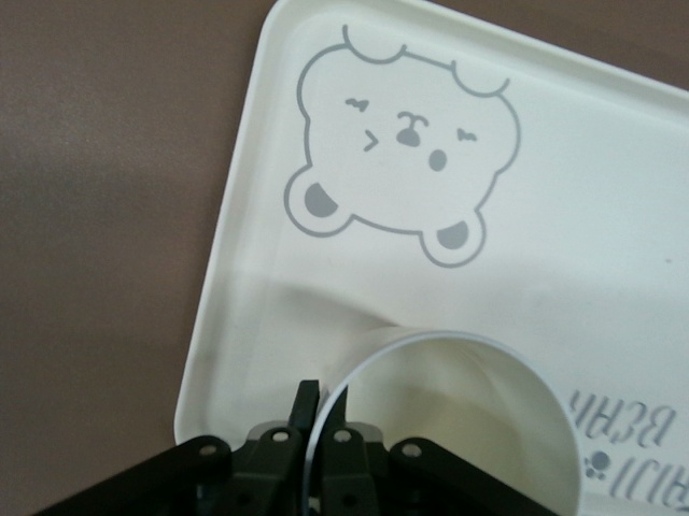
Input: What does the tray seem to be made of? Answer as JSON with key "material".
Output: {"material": "plastic"}
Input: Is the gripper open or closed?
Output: It is closed on the cup's rim.
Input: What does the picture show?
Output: A black gripper holds the rim of a white cup over a white tray printed with a grey cartoon bear, on a brown surface.
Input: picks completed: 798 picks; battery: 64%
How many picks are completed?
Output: 798 picks
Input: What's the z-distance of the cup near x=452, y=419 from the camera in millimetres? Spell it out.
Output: one hundred eighty-eight millimetres
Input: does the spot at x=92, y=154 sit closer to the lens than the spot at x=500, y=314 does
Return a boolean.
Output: true
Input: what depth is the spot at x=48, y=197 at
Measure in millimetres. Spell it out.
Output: one hundred sixty-nine millimetres
